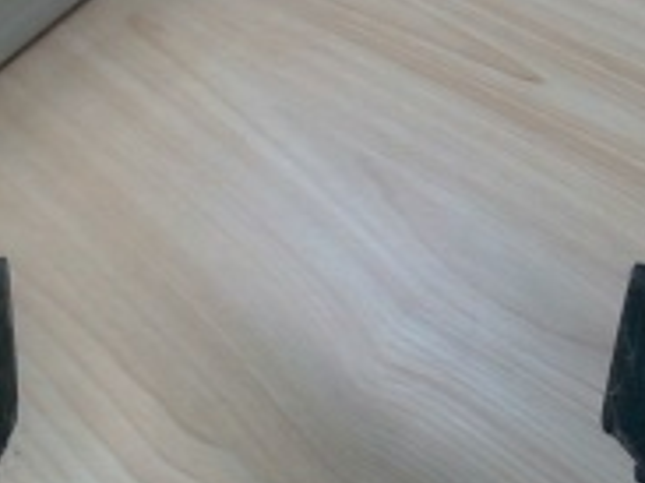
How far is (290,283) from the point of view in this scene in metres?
0.228

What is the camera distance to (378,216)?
23.7 cm

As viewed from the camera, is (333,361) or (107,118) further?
(107,118)

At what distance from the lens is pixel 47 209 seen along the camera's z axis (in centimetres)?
25.2

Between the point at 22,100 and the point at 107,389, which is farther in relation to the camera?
the point at 22,100

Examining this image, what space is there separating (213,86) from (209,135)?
2.2 cm

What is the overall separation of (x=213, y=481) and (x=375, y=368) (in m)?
0.053

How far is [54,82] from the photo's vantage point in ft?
0.926

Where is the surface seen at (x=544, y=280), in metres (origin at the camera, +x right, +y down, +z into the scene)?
(0.061, 0.011, 0.220)

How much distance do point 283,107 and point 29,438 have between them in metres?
0.135

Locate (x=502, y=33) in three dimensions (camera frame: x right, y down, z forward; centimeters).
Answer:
(5.9, -7.0, 26.9)

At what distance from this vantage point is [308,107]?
26.2 centimetres

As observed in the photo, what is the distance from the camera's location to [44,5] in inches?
11.23

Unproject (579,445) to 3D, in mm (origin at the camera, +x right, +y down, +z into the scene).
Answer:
(63, 51, 196)

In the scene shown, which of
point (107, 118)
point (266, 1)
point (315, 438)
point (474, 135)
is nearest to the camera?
point (315, 438)

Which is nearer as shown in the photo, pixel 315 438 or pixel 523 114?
pixel 315 438

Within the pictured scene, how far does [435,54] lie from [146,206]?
11.0 cm

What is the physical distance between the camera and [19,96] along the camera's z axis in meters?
0.280

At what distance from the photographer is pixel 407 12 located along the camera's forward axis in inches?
11.00

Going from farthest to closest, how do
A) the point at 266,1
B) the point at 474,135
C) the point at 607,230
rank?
the point at 266,1 → the point at 474,135 → the point at 607,230

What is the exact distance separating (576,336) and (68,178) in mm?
168

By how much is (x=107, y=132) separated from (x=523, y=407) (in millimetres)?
164

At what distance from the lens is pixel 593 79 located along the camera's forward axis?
255 mm
